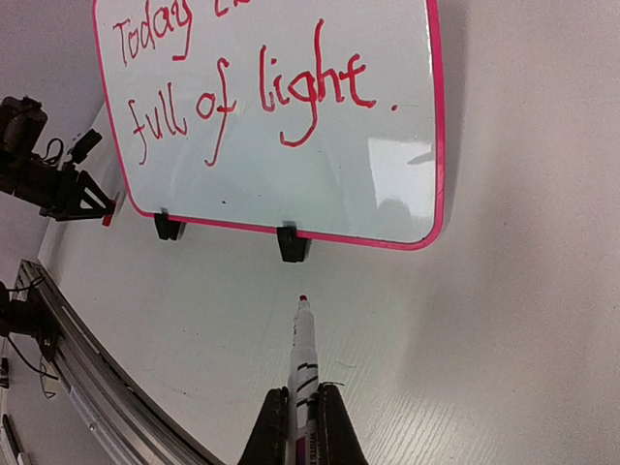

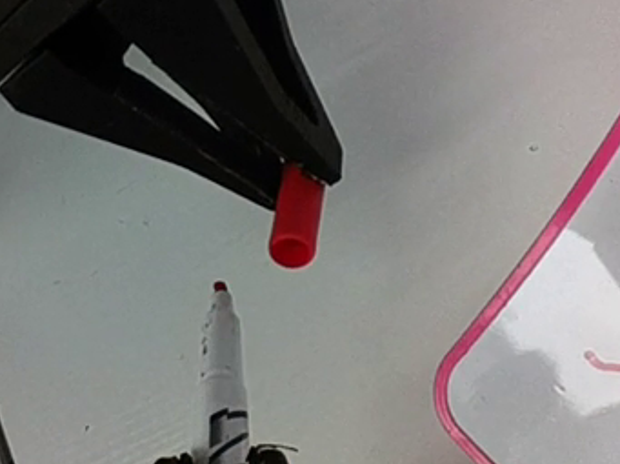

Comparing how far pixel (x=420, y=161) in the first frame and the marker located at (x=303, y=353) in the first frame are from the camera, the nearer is the marker located at (x=303, y=353) in the first frame.
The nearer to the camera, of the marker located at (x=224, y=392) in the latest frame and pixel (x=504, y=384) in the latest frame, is the marker located at (x=224, y=392) in the latest frame.
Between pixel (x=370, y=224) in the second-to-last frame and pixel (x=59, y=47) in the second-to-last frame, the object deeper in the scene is pixel (x=59, y=47) in the second-to-last frame.
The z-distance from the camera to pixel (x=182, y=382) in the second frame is 30 cm.
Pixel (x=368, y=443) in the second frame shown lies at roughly 28 cm from the camera.
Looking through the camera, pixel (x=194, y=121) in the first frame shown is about 28 cm away.
